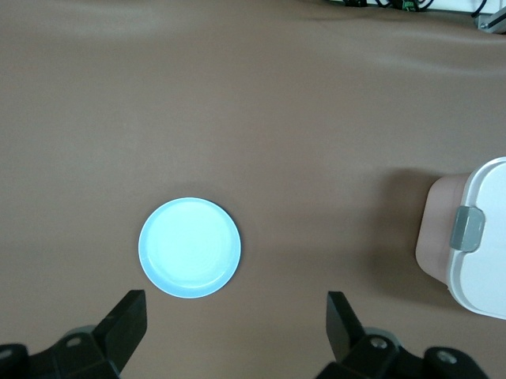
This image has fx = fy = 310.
the light blue plate near x=188, y=240 L/R of the gripper: left
gripper approach offset of the light blue plate near x=188, y=240 (millimeters): 404
